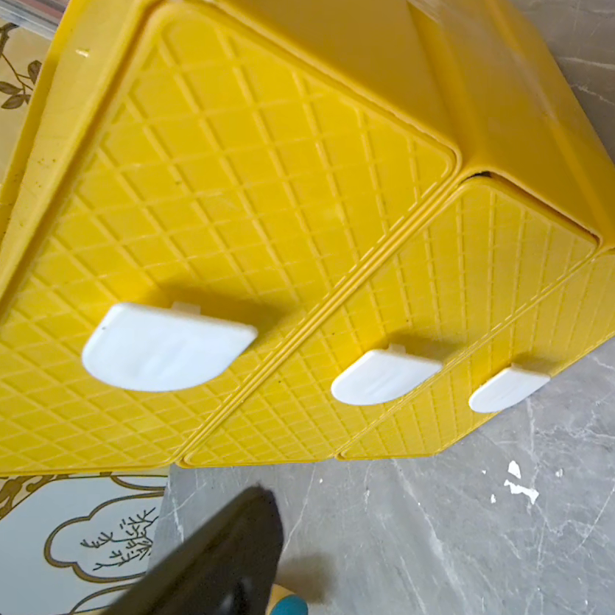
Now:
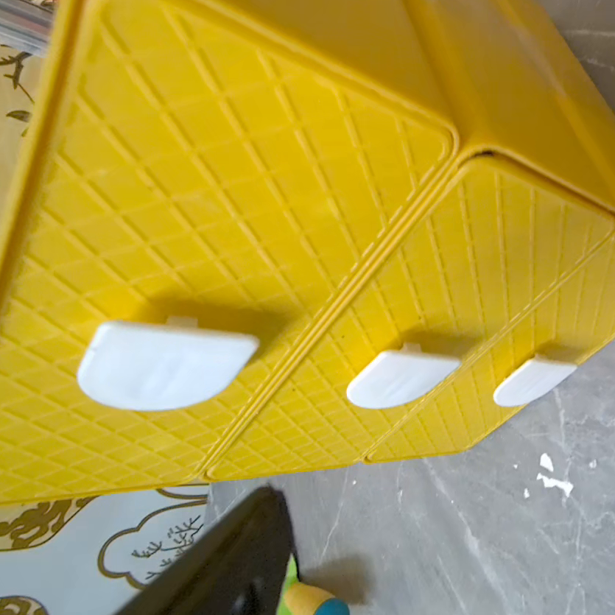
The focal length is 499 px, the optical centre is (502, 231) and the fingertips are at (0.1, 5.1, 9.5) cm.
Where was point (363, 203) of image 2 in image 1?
[368, 211]
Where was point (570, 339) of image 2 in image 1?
[546, 351]
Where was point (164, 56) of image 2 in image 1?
[210, 69]
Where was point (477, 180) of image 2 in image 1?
[474, 197]
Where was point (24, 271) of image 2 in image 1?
[48, 250]
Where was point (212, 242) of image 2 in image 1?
[226, 236]
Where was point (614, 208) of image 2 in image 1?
[596, 232]
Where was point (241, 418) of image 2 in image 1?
[226, 406]
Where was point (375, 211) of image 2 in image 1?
[379, 218]
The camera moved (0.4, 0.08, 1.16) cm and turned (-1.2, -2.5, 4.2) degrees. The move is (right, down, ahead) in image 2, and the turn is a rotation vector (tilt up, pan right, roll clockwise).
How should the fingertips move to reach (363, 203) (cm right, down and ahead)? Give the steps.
In image 1: (368, 211)
Lens distortion: small
With the camera's turn undone = (368, 211) rotated by (1.2, 2.5, -4.2) degrees = (389, 210)
Shift in x = 389 - 363 = 26 px
Pixels from centre = 389 - 502 = -113 px
Depth = (focal length · move right - pixels from centre · move ahead) / shift = (499 · 0.4 - (-113) · 1.16) / 26 = (199.6 - (-131.08)) / 26 = 330.68 / 26 = 12.7 cm
Right of the camera = (x - centre x) · depth / focal length = (363 - 502) · 12.7 / 499 = -3.5 cm
Down from the camera = (y - centre y) · depth / focal length = (203 - 231) · 12.7 / 499 = -0.7 cm
From the fingertips = (right, down, depth) - fingertips = (-3.5, -0.7, 12.7) - (0.1, 5.1, 9.5) = (-3.6, -5.8, 3.2) cm
Between the fingers? no
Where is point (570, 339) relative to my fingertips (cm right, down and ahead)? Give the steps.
In image 1: (546, 351)
Lens distortion: small
With the camera's turn undone = (546, 351) rotated by (1.2, 2.5, -4.2) degrees = (576, 336)
Shift in x = 576 - 570 = 6 px, too small to triangulate
Depth ≈ 22.6 cm
Right of the camera ≈ 3.1 cm
Down from the camera ≈ 4.6 cm
From the fingertips = (right, down, depth) - fingertips = (3.1, 4.6, 22.6) - (0.1, 5.1, 9.5) = (3.0, -0.5, 13.1) cm
Between the fingers? no
